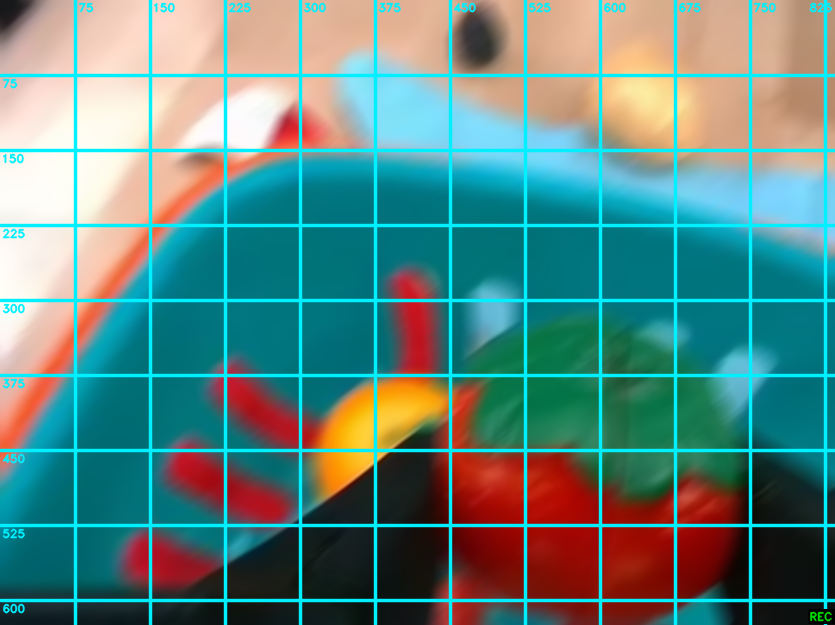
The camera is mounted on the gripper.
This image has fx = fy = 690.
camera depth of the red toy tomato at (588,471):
8.1 cm
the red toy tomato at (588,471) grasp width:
3.8 cm
